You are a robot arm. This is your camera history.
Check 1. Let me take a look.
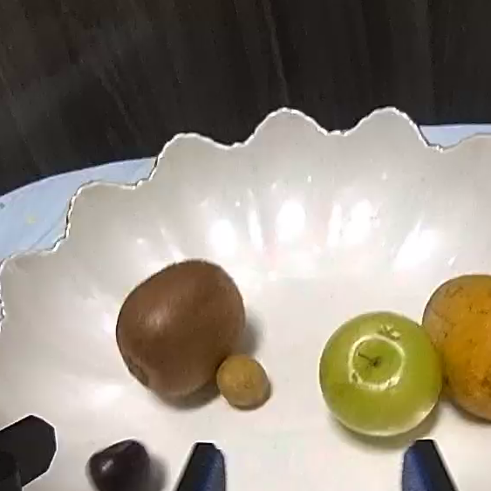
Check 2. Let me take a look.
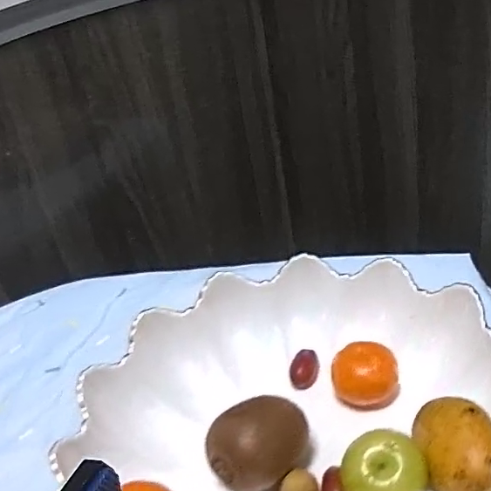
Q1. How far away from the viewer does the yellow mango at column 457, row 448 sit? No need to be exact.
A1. 278 mm.

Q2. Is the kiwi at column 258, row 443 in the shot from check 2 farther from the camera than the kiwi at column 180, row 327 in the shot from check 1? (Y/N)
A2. Y.

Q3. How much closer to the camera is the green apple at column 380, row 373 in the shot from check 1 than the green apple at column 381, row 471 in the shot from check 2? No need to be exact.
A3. 82 mm.

